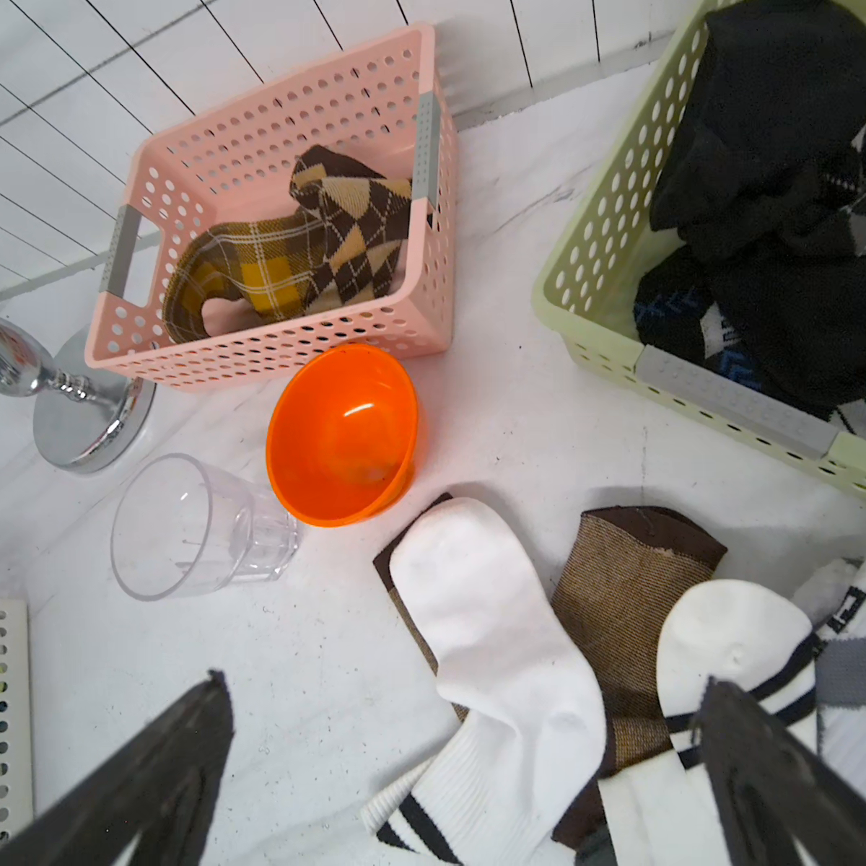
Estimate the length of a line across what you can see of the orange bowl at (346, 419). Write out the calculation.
Real size ≈ 10.0 cm
Edges: (268, 435), (418, 435)
Size in pixels = 418 - 268 = 150 px
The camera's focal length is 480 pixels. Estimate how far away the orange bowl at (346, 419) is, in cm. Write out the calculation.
Depth = focal length · real size / size in pixels = 480 · 10.0 / 150 = 32.0 cm
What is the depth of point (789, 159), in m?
0.226
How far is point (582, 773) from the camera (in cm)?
22.3
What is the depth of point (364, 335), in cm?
32.8
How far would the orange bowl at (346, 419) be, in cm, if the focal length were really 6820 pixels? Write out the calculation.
Depth = focal length · real size / size in pixels = 6820 · 10.0 / 150 = 454.7 cm
